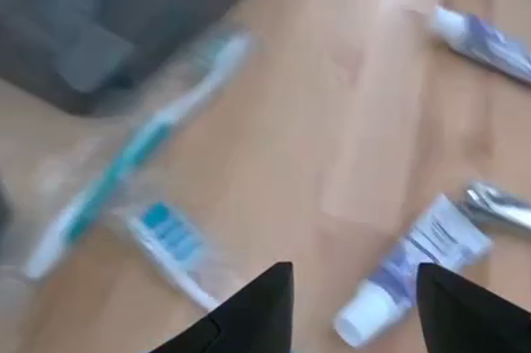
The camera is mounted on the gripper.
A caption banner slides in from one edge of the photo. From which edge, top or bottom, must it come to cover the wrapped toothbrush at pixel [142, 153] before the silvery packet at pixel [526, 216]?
top

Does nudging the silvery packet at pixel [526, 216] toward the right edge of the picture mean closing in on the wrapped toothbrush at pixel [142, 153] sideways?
no

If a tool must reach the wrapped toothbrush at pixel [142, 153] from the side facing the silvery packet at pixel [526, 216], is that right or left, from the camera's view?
right

